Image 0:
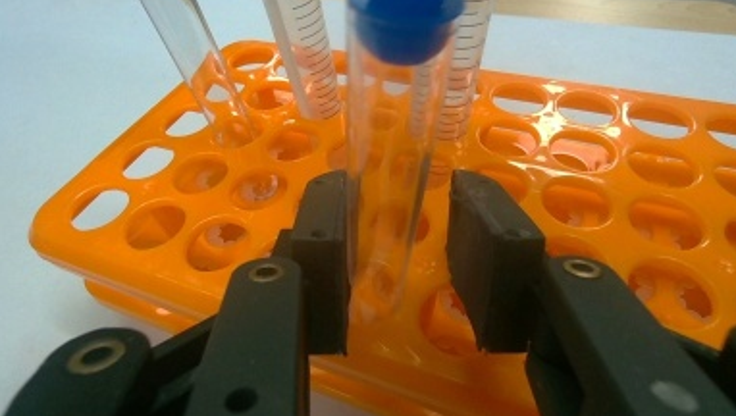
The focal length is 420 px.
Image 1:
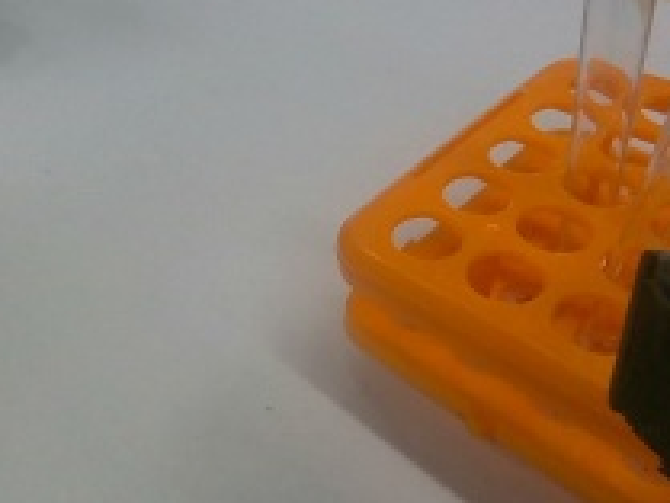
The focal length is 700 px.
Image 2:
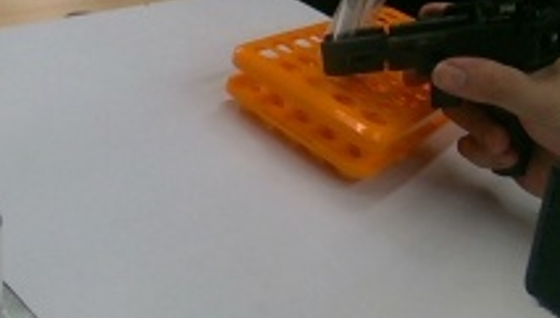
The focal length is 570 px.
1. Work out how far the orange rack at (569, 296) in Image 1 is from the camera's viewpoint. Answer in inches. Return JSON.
{"estimate_in": 6.7}
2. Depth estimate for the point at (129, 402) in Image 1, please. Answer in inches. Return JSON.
{"estimate_in": 8.0}
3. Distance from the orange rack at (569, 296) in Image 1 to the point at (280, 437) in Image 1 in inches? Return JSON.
{"estimate_in": 3.3}
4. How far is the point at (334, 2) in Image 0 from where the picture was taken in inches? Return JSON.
{"estimate_in": 13.0}
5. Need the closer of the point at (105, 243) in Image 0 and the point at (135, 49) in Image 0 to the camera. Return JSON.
{"estimate": "point at (105, 243) in Image 0"}
